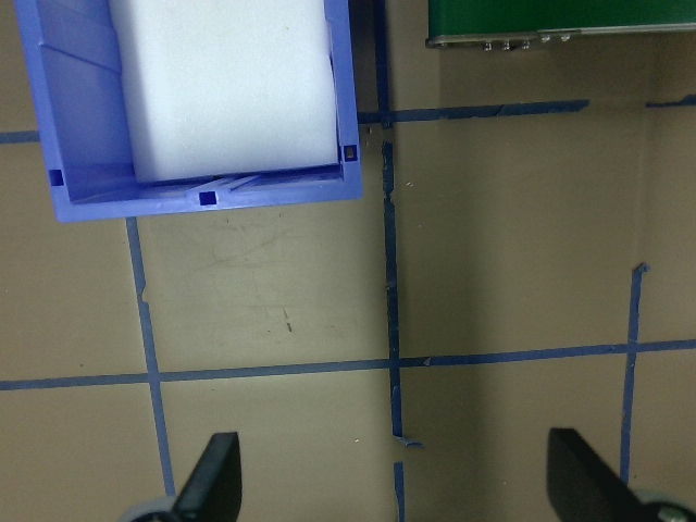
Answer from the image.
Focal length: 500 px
**Question:** Estimate depth: the spot at [70, 432]. Answer in meters. A rough figure will do. Format: JSON
**Answer:** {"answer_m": 0.52}

**Question:** Less than 0.3m between the lens and the spot at [390, 164]? Format: JSON
**Answer:** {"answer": false}

**Question:** For the spot at [269, 117] and the spot at [459, 394], which is farther from the camera? Format: JSON
**Answer:** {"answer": "spot at [459, 394]"}

**Question:** In this image, is the spot at [412, 148] over 0.21m away from the camera? Format: JSON
**Answer:** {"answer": true}

**Question:** Where along the depth axis is the spot at [660, 427], counting from the camera (meters)? A rough figure will do. Format: JSON
**Answer:** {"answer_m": 0.52}

**Question:** Tell me the distance from the viewpoint to the spot at [109, 378]. Answer in meters. A rough figure will do. Format: JSON
**Answer:** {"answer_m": 0.51}

**Question:** Could you tell me how far apart the spot at [70, 432] and the spot at [660, 427] really are (meters)? A rough figure will do. Format: JSON
**Answer:** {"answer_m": 0.61}

